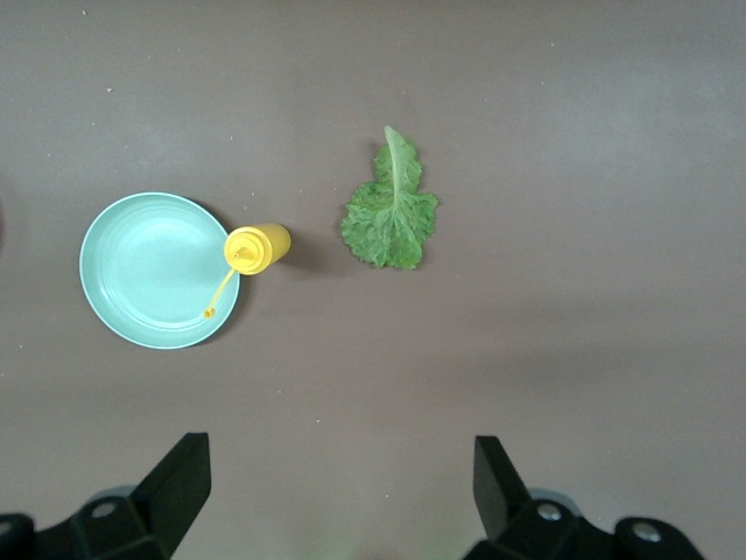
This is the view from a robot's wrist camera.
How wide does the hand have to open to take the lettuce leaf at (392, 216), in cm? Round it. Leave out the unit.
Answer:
11
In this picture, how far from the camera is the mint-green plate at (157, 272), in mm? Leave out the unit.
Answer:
581
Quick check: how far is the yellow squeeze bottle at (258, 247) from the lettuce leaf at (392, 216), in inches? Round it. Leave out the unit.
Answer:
8
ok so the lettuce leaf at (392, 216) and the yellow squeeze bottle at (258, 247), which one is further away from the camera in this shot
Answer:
lettuce leaf
